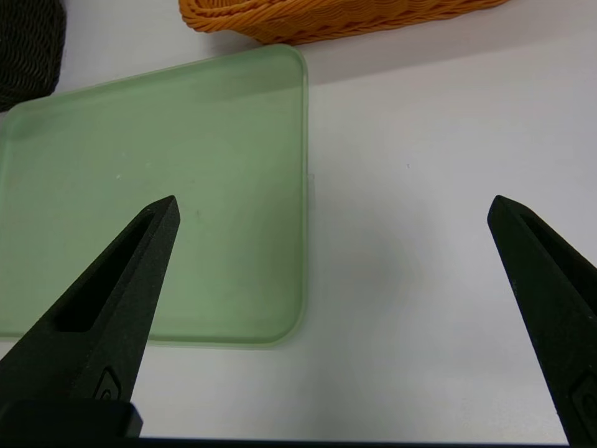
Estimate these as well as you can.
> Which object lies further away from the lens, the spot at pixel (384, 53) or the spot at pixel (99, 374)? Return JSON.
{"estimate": "spot at pixel (384, 53)"}
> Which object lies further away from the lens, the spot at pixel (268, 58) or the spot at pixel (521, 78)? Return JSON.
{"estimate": "spot at pixel (268, 58)"}
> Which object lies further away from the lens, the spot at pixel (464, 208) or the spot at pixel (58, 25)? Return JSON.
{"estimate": "spot at pixel (58, 25)"}
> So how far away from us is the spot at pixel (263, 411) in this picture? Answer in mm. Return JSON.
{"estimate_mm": 303}
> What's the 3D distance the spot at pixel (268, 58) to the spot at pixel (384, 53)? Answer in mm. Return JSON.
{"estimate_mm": 107}
